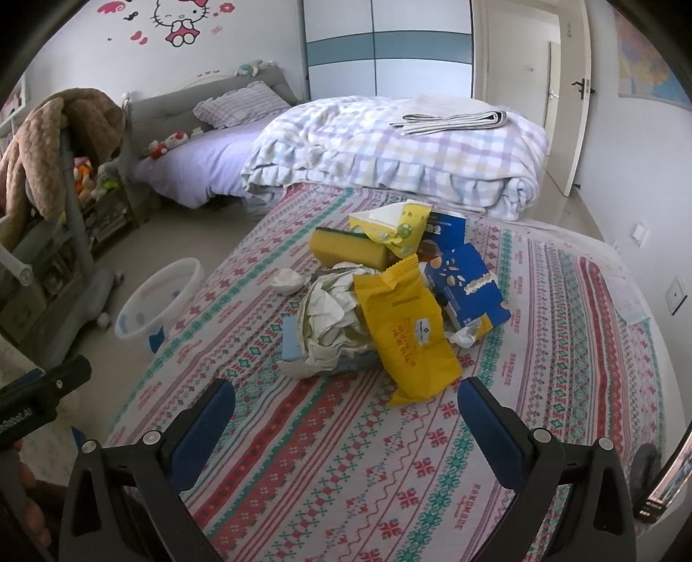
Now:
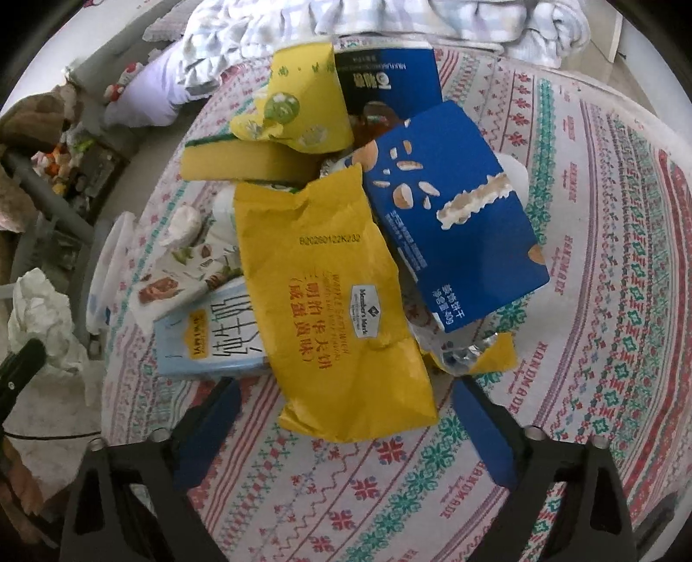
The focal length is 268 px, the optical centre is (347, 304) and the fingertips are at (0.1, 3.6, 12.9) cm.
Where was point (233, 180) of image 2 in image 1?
[356, 261]
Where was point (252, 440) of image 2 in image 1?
[350, 417]
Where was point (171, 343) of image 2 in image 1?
[300, 351]
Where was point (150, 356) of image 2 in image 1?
[234, 364]
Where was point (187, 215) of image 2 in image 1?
[292, 275]
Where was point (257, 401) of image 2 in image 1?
[355, 390]
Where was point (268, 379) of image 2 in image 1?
[365, 375]
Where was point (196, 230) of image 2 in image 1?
[300, 285]
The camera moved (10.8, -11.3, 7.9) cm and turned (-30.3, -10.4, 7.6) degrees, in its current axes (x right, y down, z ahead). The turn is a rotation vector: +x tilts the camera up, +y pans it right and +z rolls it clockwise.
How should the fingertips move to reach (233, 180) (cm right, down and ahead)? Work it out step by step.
In image 1: (356, 261)
Lens distortion: too large to triangulate
Depth by eye ≈ 14.3 cm
Right of the camera ≈ -7.1 cm
Down from the camera ≈ -7.7 cm
Offset = (right, down, depth) - fingertips = (-7.1, -7.7, 14.3) - (0.1, 3.6, 12.9) = (-7.2, -11.3, 1.4) cm
Between the fingers? no
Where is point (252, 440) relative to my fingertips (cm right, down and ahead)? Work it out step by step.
In image 1: (350, 417)
Lens distortion: significant, but it mostly cancels in the depth
With the camera's turn undone = (350, 417) rotated by (30.3, 10.4, -7.6) degrees = (403, 265)
Shift in y = 265 - 440 = -175 px
Pixels from centre = 265 - 304 = -39 px
Depth = (focal length · move down - pixels from centre · move ahead) / shift = (268 · (-11.3) - (-39) · 7.9) / (-175) = (-3028.4 - (-308.1)) / (-175) = -2720.3 / (-175) = 15.5 cm
Right of the camera ≈ -6.4 cm
Down from the camera ≈ 9.2 cm
Offset = (right, down, depth) - fingertips = (-6.4, 9.2, 15.5) - (0.1, 3.6, 12.9) = (-6.5, 5.6, 2.6) cm
Between the fingers? no
